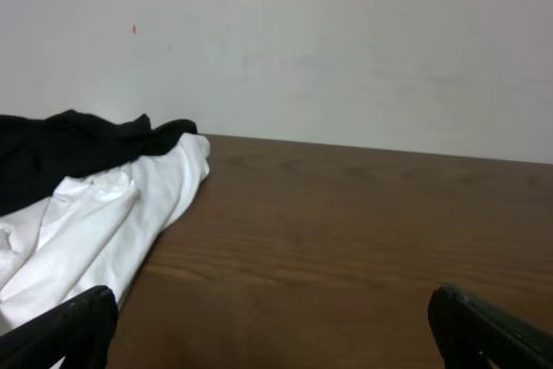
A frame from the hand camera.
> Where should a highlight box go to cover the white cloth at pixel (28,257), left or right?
left
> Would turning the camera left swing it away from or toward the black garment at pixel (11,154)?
toward
